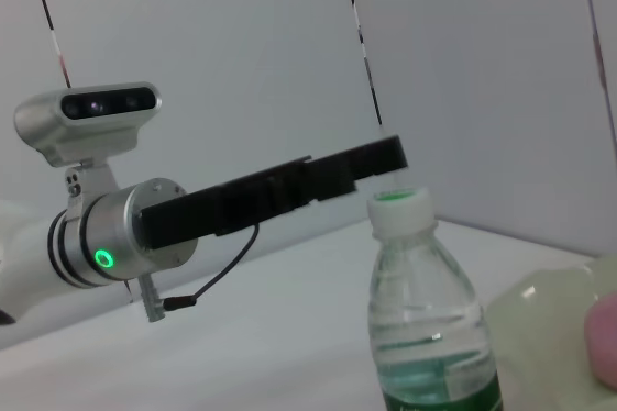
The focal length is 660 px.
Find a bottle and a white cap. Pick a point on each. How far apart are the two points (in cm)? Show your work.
Bottle: at (429, 336), depth: about 31.9 cm
White cap: at (403, 212), depth: about 33.0 cm
Offset across the image: about 5.9 cm
Depth offset = 33.0 - 31.9 = 1.1 cm
Straight-line distance = sqrt(offset across the image^2 + depth offset^2) = sqrt(5.9^2 + 1.1^2) = 6.0 cm
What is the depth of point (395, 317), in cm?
32.9
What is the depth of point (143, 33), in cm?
83.2
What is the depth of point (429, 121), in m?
0.836
